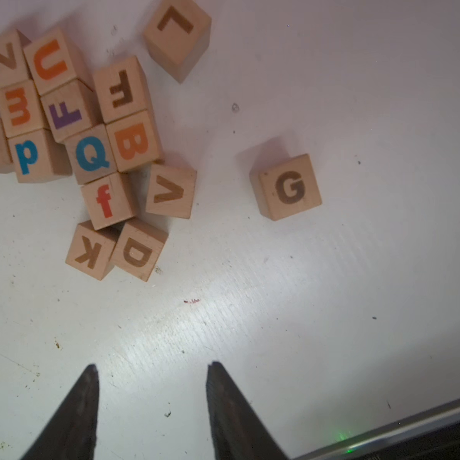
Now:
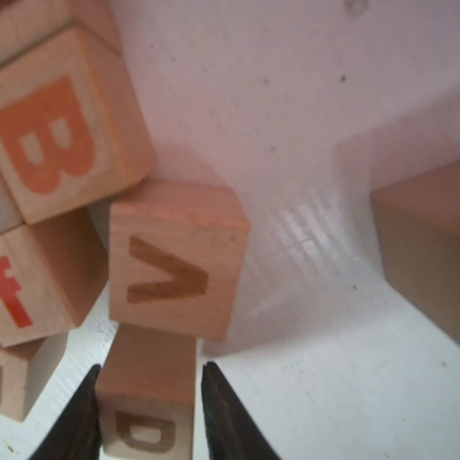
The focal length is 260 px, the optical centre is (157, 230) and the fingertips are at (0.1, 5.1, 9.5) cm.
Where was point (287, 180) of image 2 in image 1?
[217, 168]
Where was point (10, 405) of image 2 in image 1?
[98, 269]
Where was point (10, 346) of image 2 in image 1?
[100, 229]
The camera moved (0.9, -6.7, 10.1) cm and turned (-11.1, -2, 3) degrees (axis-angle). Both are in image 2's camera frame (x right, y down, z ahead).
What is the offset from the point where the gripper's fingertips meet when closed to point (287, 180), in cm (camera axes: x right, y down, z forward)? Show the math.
In image 1: (217, 168)
Lens distortion: small, but non-square pixels can throw off triangulation
Depth ≈ 7.6 cm
Right of the camera = (x − centre x) × depth / focal length = (287 − 157) × 7.6 / 260 = 3.8 cm
Down from the camera = (y − centre y) × depth / focal length = (180 − 230) × 7.6 / 260 = -1.5 cm
Offset = (right, down, depth) − fingertips = (3.8, -1.5, 7.6) − (0.1, 5.1, 9.5) = (3.7, -6.6, -1.9) cm
Between the fingers? no
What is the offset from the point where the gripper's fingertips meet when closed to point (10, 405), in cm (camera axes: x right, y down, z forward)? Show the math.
In image 1: (98, 269)
Lens distortion: small
Corrected for the turn = (98, 269) rotated by (11.1, 2, -3) degrees = (109, 221)
Disparity in y = 221 − 405 = -184 px
Pixels from centre = 221 − 230 = -9 px
Depth = (focal length × move down − pixels from centre × move ahead) / disparity = (260 × (-6.7) − (-9) × 10.1) / (-184) = (-1742 − (-90.9)) / (-184) = -1651.1 / (-184) = 9.0 cm
Right of the camera ≈ -5.1 cm
Down from the camera ≈ 5.7 cm
Offset = (right, down, depth) − fingertips = (-5.1, 5.7, 9.0) − (0.1, 5.1, 9.5) = (-5.2, 0.6, -0.5) cm
Between the fingers? no
